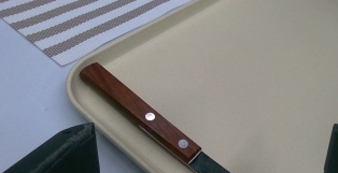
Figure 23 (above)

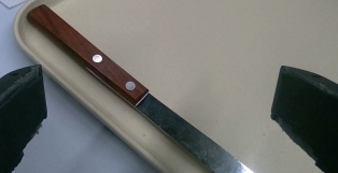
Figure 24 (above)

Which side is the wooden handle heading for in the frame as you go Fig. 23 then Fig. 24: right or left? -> left
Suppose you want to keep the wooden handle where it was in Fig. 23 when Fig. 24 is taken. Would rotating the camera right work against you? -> yes
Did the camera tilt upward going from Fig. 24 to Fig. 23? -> yes
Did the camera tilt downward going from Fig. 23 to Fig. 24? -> yes
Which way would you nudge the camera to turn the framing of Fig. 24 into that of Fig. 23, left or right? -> left
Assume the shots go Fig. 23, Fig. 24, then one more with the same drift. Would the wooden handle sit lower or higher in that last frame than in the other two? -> higher
